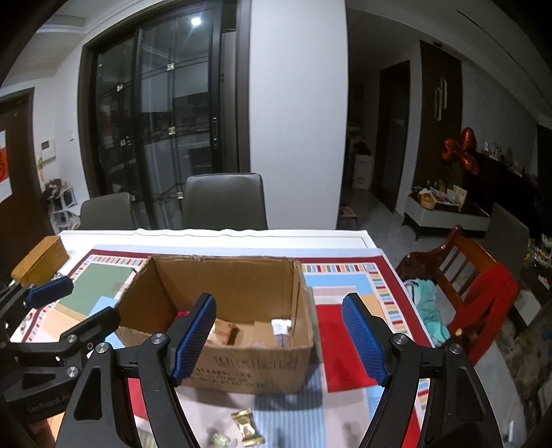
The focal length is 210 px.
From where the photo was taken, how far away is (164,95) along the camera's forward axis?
1.101 metres

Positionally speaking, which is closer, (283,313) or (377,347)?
(377,347)

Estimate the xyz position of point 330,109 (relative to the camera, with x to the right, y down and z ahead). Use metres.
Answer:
(0.307, -0.771, 1.087)

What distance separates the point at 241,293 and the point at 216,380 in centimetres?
14.4

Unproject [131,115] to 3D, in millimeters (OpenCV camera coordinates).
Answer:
(-1132, -935, 1138)

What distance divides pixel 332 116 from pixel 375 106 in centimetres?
237.6

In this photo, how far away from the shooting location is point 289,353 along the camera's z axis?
0.566ft

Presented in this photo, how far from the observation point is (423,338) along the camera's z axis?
30.5 cm

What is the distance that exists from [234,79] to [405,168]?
2126 millimetres

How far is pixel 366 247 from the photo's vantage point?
23.19 inches

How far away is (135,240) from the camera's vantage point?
2.021ft

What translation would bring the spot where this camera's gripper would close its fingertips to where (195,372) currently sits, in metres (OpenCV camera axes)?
(-0.102, 0.126, 0.074)

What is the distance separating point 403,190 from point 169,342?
2.758 m

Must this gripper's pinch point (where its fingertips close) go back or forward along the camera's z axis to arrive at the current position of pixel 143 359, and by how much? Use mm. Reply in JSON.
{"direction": "back", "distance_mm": 71}

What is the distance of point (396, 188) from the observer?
2.449m

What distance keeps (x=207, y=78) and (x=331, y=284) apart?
1.424 metres

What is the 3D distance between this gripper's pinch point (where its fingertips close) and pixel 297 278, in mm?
154

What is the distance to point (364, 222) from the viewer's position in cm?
232.9

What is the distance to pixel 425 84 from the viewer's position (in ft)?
4.602

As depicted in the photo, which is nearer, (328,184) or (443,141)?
(328,184)

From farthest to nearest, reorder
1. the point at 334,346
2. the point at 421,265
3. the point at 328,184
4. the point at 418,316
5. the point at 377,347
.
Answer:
the point at 328,184, the point at 421,265, the point at 418,316, the point at 334,346, the point at 377,347

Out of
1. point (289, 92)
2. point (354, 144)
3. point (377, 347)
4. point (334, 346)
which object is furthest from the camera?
point (354, 144)

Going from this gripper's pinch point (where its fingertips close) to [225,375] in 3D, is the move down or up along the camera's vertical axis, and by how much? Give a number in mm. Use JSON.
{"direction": "down", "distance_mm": 121}

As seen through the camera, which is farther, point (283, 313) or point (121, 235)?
point (121, 235)

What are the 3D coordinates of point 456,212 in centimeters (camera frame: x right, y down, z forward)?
(198.5, -27.5, 175.4)

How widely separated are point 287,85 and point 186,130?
747 millimetres

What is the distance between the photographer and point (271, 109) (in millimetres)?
1097
